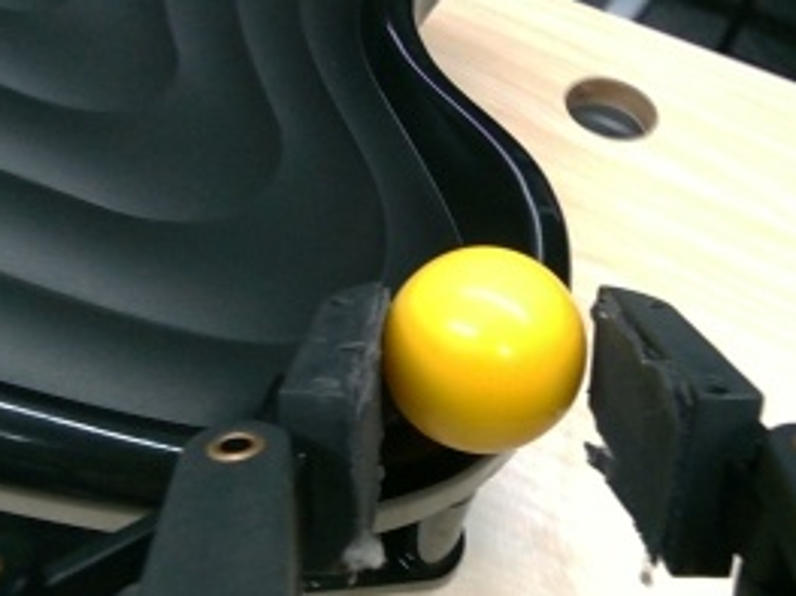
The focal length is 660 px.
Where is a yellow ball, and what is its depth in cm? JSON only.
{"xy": [482, 337], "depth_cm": 9.3}
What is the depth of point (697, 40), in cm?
147.8
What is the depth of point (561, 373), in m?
0.096
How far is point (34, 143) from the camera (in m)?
0.144
